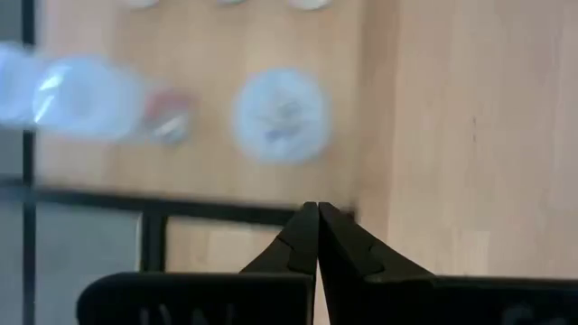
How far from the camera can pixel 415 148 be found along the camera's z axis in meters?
0.287

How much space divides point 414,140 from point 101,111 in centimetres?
26.2

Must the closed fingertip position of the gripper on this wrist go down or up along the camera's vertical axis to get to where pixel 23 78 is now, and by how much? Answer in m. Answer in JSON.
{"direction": "up", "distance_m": 0.054}

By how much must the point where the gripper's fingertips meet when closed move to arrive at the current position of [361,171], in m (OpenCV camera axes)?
(0.061, -0.013, 0.186)

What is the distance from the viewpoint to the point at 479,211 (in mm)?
278

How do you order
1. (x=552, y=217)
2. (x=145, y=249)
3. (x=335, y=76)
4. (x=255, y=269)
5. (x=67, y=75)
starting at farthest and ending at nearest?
(x=145, y=249) > (x=552, y=217) > (x=335, y=76) > (x=67, y=75) > (x=255, y=269)

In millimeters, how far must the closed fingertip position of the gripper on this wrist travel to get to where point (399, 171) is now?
205

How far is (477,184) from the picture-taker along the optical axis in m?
0.278

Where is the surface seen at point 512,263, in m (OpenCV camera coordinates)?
(0.209, 0.092, 0.274)

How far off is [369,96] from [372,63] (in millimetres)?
33

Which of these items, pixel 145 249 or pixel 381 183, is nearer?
pixel 381 183

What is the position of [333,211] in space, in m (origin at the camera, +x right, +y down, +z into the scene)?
(0.014, 0.015, 0.094)

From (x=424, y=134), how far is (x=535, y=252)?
149 millimetres

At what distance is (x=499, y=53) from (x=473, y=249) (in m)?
0.188

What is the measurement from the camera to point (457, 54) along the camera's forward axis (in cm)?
28.0

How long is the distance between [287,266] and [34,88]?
127 millimetres

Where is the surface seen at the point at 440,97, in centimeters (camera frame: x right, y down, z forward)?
(14.5, -6.7, 28.3)

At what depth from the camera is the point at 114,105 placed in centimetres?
11.5

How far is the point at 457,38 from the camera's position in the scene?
28.0 cm

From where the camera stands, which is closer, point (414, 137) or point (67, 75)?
point (67, 75)

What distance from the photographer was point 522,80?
27.1cm

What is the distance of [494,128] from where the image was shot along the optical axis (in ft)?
0.903

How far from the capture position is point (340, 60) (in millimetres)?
150

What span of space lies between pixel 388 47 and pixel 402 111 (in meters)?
0.066

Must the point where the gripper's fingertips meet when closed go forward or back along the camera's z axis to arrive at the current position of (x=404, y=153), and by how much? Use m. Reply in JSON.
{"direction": "forward", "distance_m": 0.179}

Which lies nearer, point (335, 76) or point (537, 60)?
point (335, 76)

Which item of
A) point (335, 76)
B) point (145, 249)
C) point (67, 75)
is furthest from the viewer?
point (145, 249)
